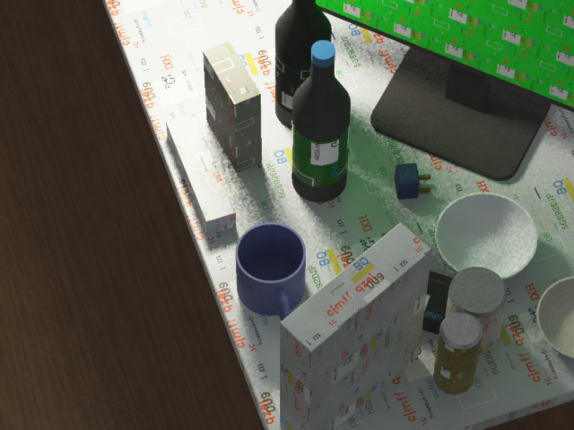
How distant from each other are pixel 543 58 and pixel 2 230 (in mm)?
1305

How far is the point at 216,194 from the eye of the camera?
2688 millimetres

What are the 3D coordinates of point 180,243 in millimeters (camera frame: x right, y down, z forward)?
(-190, 51, 3559)

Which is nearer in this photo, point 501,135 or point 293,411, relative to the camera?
point 293,411

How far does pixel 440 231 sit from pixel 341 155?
169 mm

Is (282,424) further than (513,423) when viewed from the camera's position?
No

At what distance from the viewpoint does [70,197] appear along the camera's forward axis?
360.9 centimetres

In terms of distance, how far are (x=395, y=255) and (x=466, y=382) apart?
26.7 centimetres

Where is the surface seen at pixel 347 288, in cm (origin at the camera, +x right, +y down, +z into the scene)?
(7.1, 8.6, 233.7)

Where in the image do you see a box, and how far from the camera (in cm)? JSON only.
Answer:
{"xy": [353, 333], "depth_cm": 235.7}

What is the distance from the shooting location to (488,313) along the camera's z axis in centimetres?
251.0

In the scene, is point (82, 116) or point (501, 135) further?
point (82, 116)

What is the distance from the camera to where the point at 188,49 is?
2.858 metres

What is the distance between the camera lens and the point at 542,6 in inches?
99.35

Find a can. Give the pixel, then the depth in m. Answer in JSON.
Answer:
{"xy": [480, 301], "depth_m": 2.518}

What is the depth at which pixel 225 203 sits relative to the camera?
8.795 ft

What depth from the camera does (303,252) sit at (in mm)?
2579

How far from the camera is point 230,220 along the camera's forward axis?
2685mm

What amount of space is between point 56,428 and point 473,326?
1.112 m
